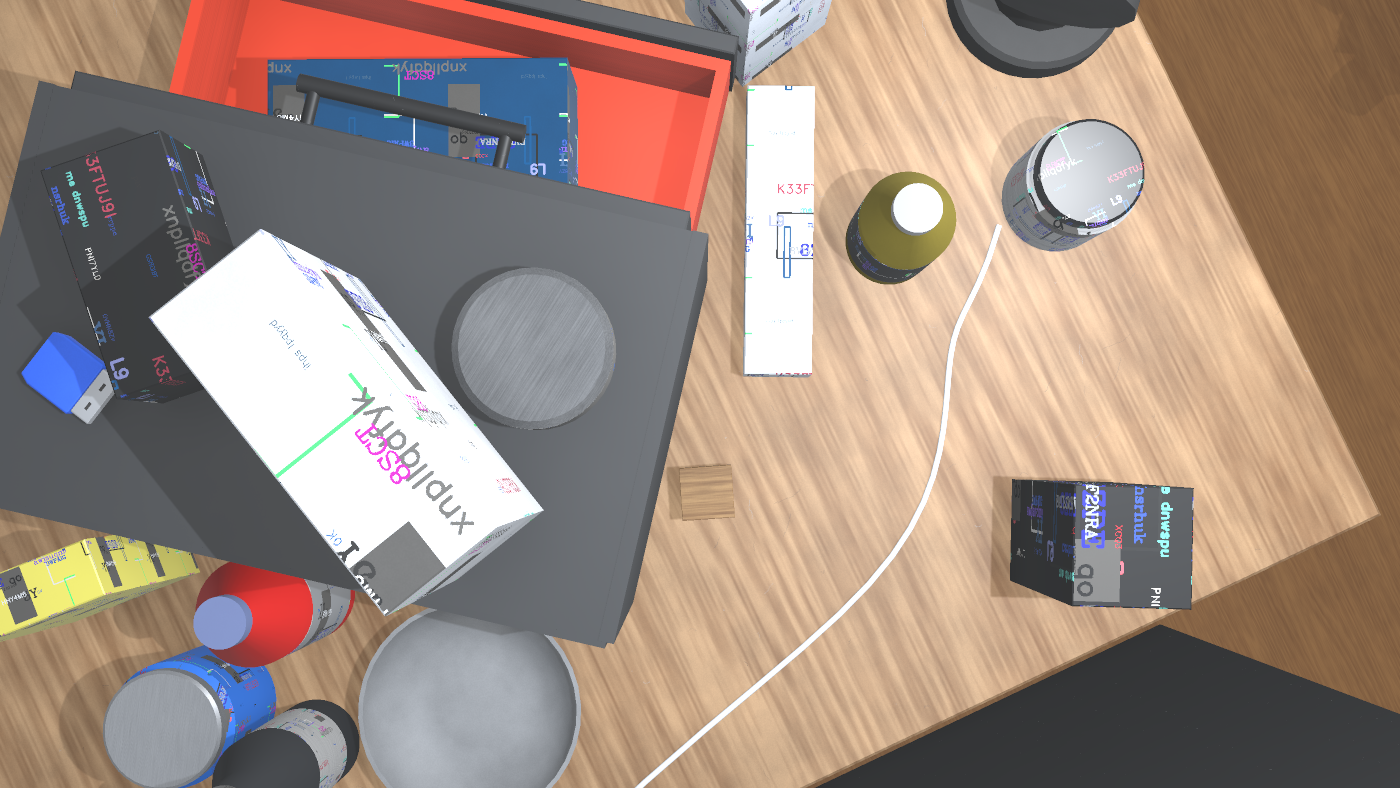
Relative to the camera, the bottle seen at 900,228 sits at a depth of 976 millimeters.
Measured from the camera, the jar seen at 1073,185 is 1011 millimeters away.
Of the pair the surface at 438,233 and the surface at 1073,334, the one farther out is the surface at 1073,334.
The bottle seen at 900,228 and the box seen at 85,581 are 525 millimeters apart.
